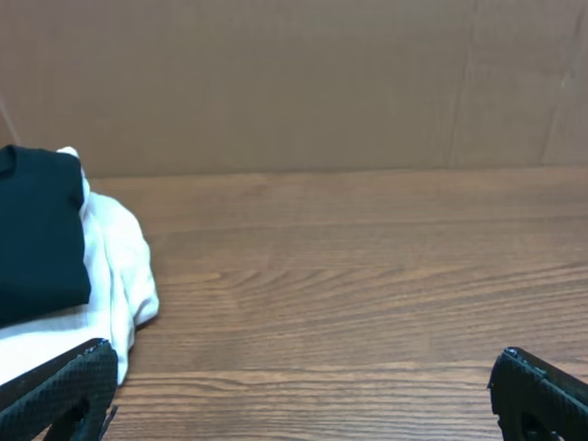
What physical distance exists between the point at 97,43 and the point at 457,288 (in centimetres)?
54.0

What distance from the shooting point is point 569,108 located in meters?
0.564

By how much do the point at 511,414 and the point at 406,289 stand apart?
290mm

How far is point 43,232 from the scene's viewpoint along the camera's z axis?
292 millimetres

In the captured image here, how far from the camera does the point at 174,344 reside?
1.062 ft

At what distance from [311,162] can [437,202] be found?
7.89 inches

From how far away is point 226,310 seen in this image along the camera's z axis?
357 millimetres

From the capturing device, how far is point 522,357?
0.083 m

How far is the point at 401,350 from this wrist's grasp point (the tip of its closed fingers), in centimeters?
23.8

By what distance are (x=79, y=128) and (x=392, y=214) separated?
0.473 meters

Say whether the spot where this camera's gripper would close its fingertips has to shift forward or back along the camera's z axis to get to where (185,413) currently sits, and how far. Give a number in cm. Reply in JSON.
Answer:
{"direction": "forward", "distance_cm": 17.5}

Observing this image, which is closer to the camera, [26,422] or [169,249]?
[26,422]

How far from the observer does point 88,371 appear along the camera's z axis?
0.085 metres

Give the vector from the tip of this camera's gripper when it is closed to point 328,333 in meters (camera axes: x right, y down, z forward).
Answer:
(0.027, 0.059, 0.231)

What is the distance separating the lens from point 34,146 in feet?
2.029

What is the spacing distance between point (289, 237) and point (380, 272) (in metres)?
0.116

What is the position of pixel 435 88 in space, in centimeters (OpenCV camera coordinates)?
(20.0, -18.6, 55.4)

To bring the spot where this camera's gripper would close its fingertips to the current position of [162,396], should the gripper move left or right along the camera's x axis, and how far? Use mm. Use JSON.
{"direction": "left", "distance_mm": 95}

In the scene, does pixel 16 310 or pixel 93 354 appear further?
pixel 16 310

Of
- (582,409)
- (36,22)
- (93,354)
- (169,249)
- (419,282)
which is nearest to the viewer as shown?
(582,409)

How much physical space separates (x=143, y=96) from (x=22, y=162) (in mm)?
249

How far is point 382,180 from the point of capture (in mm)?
582

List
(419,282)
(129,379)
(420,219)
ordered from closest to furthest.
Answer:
(129,379) < (419,282) < (420,219)

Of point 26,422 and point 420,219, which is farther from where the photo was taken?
point 420,219

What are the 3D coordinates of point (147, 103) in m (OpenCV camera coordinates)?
(-0.209, -0.168, 0.577)

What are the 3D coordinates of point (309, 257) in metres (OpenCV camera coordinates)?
(0.017, 0.040, 0.422)

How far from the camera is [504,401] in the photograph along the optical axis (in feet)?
0.291
